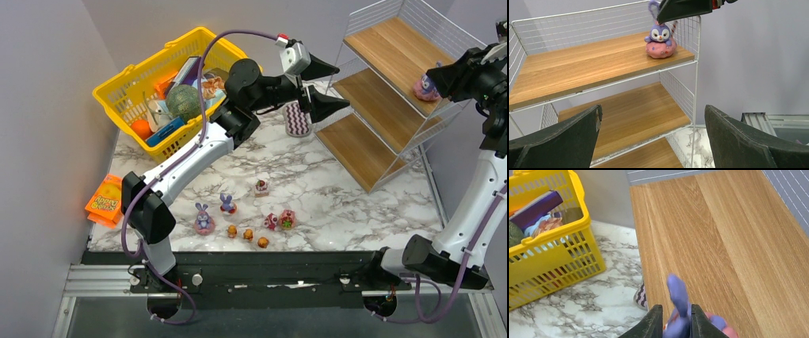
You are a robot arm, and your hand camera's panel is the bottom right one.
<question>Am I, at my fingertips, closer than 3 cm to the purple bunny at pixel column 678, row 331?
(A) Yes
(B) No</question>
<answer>A</answer>
